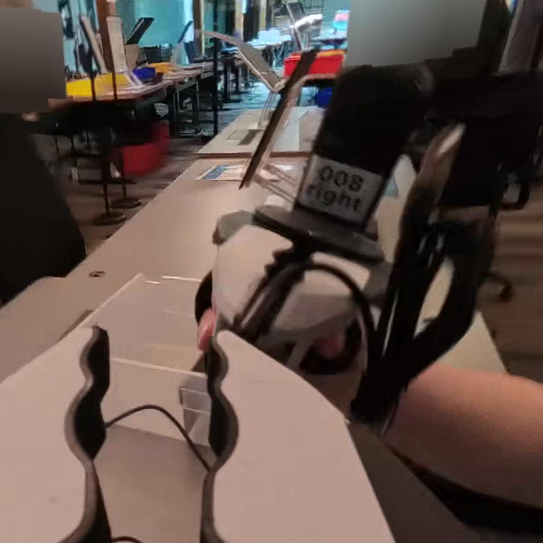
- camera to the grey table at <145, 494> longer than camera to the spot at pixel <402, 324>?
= Yes.
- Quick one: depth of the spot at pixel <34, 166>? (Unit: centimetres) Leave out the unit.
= 124.7
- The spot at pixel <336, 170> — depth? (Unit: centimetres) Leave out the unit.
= 30.1
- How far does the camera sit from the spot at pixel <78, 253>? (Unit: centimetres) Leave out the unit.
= 134.6
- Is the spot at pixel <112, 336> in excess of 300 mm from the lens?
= Yes.
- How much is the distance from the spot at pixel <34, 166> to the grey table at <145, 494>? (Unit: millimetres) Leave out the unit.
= 1066
